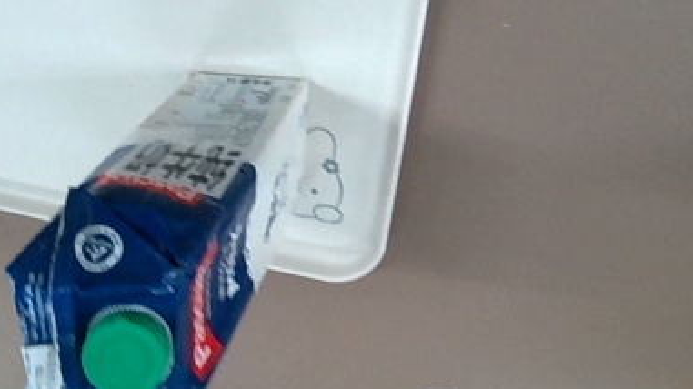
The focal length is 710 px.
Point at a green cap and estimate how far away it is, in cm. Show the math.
Position in the image: (130, 355)
Edge pixels: (83, 364), (172, 356)
Apparent size = sqrt((172 - 83)**2 + (364 - 356)**2) = 89 px
Real size ~ 3.2 cm
Distance from the camera = focal length * real size / apparent size = 710 * 3.2 / 89 = 25.5 cm
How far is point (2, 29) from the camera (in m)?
0.445
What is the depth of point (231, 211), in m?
0.286
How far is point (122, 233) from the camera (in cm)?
26.1
